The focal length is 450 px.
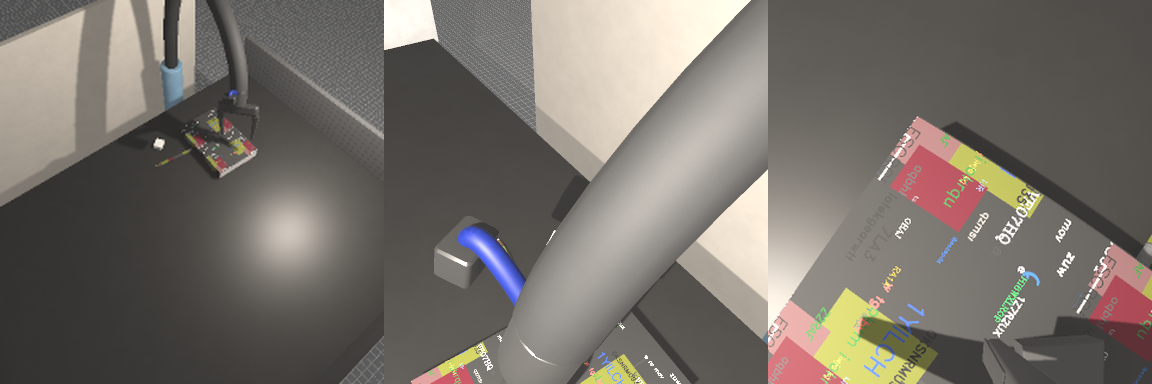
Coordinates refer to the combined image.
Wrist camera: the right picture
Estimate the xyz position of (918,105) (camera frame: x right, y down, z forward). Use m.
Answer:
(-0.025, -0.055, 0.278)

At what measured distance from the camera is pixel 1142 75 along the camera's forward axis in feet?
0.935

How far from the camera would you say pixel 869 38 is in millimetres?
289

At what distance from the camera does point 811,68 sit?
0.284 meters

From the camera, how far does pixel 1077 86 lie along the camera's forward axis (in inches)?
11.10

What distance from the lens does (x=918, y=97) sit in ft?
0.914

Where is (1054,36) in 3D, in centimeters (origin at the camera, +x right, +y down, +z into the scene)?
(6.7, -10.5, 29.0)

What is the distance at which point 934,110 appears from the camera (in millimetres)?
277

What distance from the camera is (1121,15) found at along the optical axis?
296 mm

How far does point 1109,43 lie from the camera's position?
29.0 centimetres
